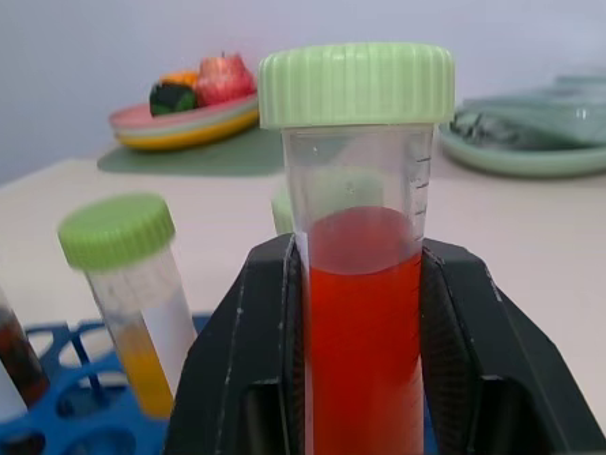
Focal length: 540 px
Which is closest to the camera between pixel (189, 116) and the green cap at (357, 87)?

The green cap at (357, 87)

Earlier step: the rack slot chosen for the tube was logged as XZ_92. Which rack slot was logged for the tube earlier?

The rack slot logged for the tube was XZ_92.

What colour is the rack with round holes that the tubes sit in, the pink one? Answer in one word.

Blue

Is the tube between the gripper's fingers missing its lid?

No, it has a light green lid on.

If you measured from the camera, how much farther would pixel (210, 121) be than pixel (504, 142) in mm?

Roughly 186 millimeters

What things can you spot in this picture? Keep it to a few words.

Capped tubes, blue rack, black gripper, stacked plates, fruit

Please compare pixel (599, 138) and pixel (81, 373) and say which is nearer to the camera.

Pixel (81, 373)

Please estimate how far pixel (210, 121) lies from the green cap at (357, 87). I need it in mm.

Roughly 568 millimeters

